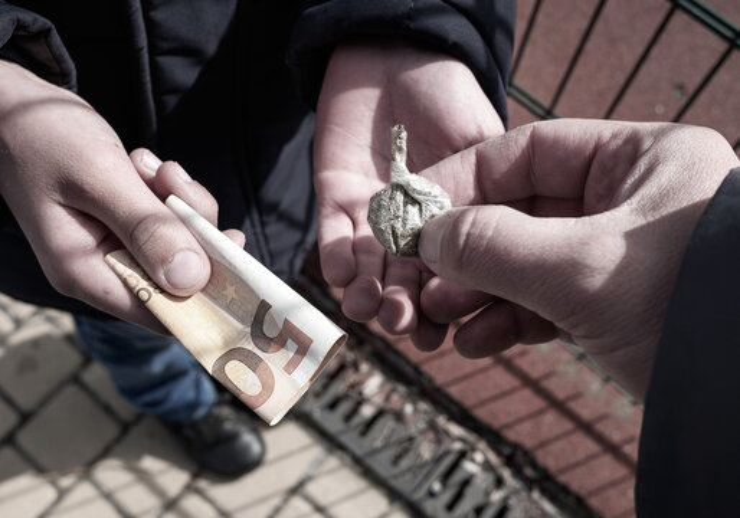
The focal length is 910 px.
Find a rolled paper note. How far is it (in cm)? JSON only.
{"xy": [242, 323], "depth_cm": 29.5}
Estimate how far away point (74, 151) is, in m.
0.291
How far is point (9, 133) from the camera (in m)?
0.294
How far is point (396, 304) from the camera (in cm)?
32.0
